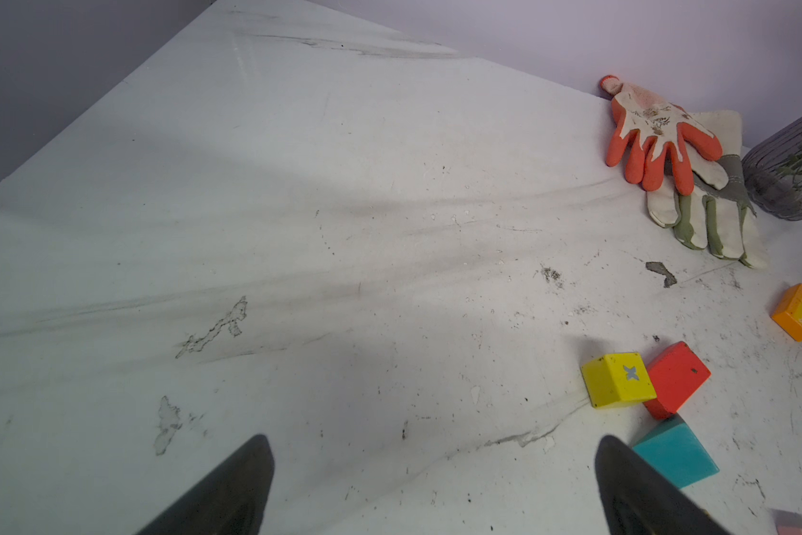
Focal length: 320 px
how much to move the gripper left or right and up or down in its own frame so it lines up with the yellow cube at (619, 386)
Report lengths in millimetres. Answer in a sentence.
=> Move the gripper 120mm to the right and 69mm down.
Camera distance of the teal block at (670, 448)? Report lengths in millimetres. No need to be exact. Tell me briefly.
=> 208mm, roughly.
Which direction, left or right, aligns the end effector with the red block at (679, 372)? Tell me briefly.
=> Right for the red block at (679, 372).
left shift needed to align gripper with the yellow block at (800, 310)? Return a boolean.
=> false
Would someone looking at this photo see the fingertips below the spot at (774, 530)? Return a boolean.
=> False.
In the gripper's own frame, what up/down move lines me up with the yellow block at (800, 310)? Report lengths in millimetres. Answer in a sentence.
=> It's 81mm down in the gripper's frame.
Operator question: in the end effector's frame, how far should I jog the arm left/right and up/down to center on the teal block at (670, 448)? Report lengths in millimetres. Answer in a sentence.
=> The in-plane displacement from the gripper axis to the teal block at (670, 448) amounts to 152mm to the right and 101mm down.
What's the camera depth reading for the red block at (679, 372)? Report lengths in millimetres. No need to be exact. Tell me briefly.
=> Approximately 243mm.
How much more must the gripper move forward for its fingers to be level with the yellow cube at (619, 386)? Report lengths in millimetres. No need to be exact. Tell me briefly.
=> The yellow cube at (619, 386): 93mm.
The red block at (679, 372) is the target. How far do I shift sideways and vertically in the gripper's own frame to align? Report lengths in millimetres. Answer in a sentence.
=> Aligning the claw with the red block at (679, 372) in the tool frame takes 185mm to the right and 85mm down.
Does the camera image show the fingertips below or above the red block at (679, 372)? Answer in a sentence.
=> In the camera image, the fingertips are below the red block at (679, 372).
